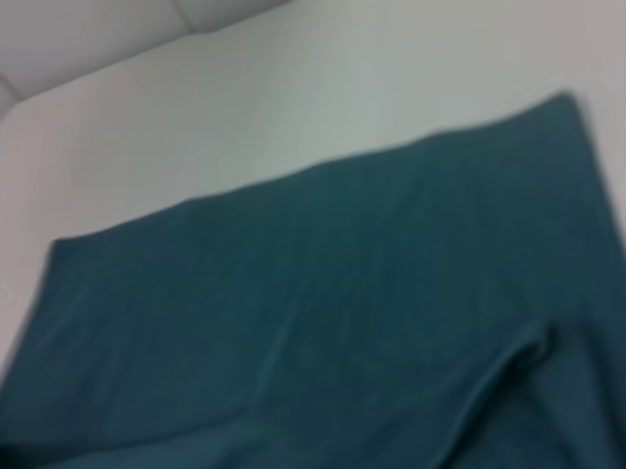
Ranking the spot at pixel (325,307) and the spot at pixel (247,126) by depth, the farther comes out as the spot at pixel (247,126).
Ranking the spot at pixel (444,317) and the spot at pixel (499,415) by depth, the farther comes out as the spot at pixel (444,317).
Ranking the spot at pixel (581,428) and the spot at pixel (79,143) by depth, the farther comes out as the spot at pixel (79,143).
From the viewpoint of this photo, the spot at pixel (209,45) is 851 mm away.
